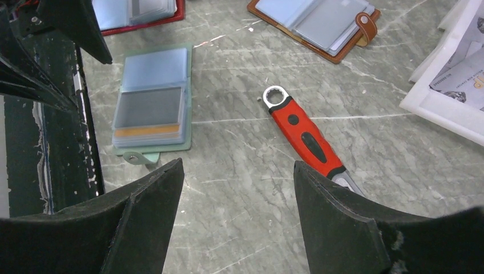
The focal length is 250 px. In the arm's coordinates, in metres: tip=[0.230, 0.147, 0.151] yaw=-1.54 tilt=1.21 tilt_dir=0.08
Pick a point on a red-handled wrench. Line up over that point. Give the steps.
Red-handled wrench: pixel (299, 129)
Going straight down, the gripper lands at: (257, 193)
Error right in the image ≈ 0.051 m
Error up in the image ≈ 0.068 m
Image right, in the arm's axes = (cos(yaw), sin(yaw)) = (cos(-1.54), sin(-1.54)) = (0.031, -1.000)
Image up, in the arm's axes = (-sin(yaw), cos(yaw)) = (1.000, 0.031)
Move = error right × image right + error up × image up = 0.051 × (0.031, -1.000) + 0.068 × (1.000, 0.031) = (0.070, -0.049) m
New position = tip + move = (0.230, 0.147) + (0.070, -0.049) = (0.300, 0.098) m
Length of the move = √(0.070² + (-0.049)²) = 0.085 m
Lined up to begin with (within 0.02 m)? 0.085 ≥ 0.02, so no
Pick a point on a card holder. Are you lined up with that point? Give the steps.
Card holder: pixel (365, 34)
Going straight down, the gripper lands at: (257, 193)
Error right in the image ≈ 0.140 m
Error up in the image ≈ 0.190 m
Image right, in the arm's axes = (cos(yaw), sin(yaw)) = (cos(-1.54), sin(-1.54)) = (0.031, -1.000)
Image up, in the arm's axes = (-sin(yaw), cos(yaw)) = (1.000, 0.031)
Move = error right × image right + error up × image up = 0.140 × (0.031, -1.000) + 0.190 × (1.000, 0.031) = (0.194, -0.134) m
New position = tip + move = (0.230, 0.147) + (0.194, -0.134) = (0.424, 0.013) m
Length of the move = √(0.194² + (-0.134)²) = 0.236 m
Lined up (within 0.02 m)? 0.236 ≥ 0.02, so no
